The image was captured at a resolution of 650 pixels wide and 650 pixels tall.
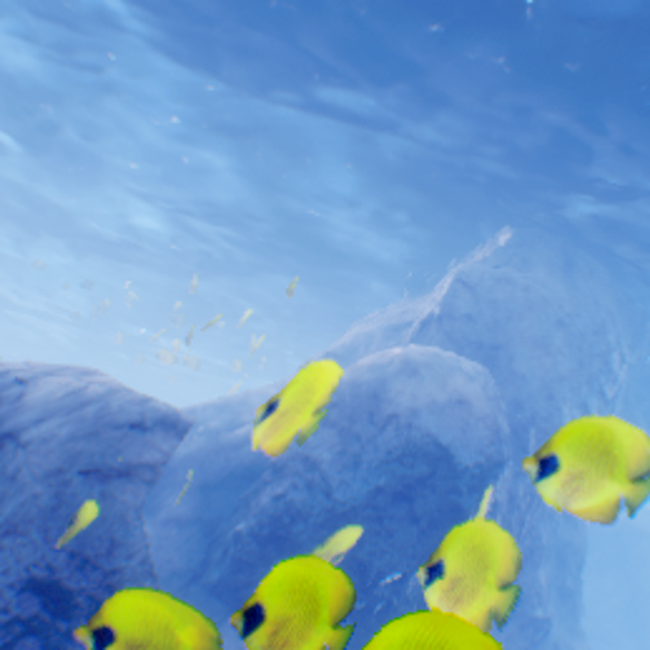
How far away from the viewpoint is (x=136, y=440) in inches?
279

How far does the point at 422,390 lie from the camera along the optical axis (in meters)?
10.7

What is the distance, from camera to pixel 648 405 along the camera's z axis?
2309 centimetres

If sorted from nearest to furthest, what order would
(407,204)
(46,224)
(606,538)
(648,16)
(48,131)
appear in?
(648,16)
(407,204)
(48,131)
(46,224)
(606,538)

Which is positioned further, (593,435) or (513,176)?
(513,176)

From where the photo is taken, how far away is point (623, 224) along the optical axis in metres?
15.1

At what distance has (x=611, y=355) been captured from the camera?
16.2m

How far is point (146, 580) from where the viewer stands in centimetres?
672

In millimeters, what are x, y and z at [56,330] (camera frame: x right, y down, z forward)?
(-15341, 98, 48836)

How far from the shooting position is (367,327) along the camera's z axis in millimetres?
17962

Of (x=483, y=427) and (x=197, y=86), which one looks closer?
(x=483, y=427)

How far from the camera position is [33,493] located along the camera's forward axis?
6.51m

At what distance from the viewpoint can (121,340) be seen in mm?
28228

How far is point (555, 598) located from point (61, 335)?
38595 mm

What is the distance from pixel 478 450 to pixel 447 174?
6.71 meters

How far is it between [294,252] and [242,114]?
7.34 metres

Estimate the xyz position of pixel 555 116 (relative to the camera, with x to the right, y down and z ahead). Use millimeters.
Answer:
(3732, -3359, 12361)

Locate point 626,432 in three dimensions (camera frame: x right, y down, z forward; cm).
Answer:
(142, 50, 367)

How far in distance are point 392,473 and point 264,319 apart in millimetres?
21840

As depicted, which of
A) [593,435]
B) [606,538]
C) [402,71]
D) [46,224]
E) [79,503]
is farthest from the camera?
[606,538]

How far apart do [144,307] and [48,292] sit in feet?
18.8

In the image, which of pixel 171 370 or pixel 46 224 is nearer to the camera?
pixel 46 224

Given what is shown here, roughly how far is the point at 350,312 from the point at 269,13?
15437 mm
